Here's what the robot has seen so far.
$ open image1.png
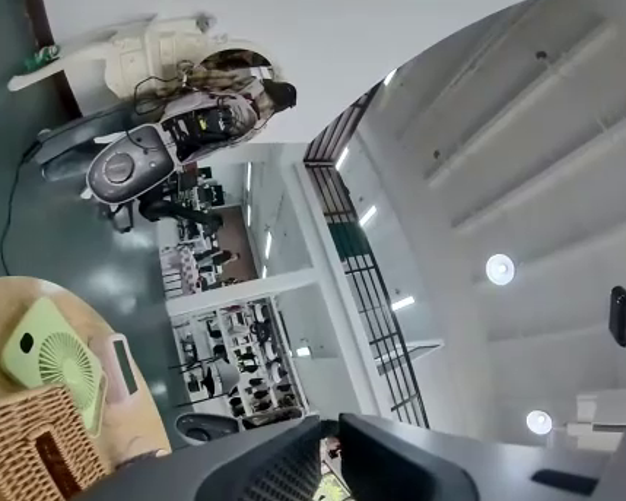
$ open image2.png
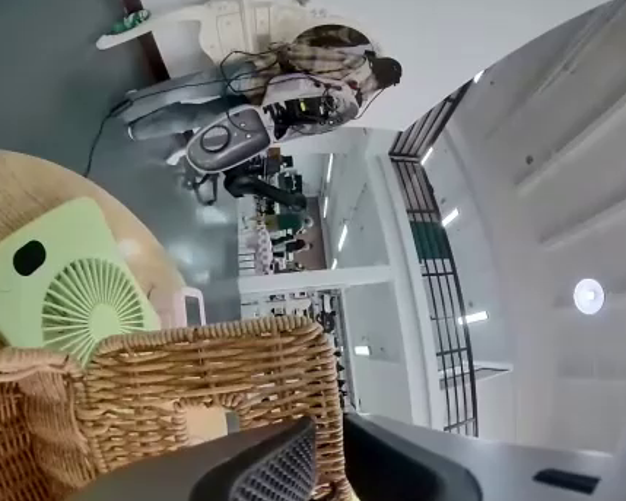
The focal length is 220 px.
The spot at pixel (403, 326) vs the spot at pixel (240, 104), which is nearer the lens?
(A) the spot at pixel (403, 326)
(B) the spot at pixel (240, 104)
(B) the spot at pixel (240, 104)
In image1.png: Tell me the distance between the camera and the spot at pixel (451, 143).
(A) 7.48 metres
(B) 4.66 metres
(B) 4.66 metres
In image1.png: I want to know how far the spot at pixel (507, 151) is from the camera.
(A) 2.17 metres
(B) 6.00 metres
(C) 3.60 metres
(C) 3.60 metres
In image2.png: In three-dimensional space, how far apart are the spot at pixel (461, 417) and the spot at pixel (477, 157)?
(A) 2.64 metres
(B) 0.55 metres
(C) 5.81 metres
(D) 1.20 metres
(C) 5.81 metres
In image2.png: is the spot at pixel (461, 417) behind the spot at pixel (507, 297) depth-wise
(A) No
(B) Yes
(A) No
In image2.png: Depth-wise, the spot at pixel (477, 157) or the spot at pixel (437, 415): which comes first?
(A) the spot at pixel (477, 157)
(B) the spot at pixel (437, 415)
(B) the spot at pixel (437, 415)
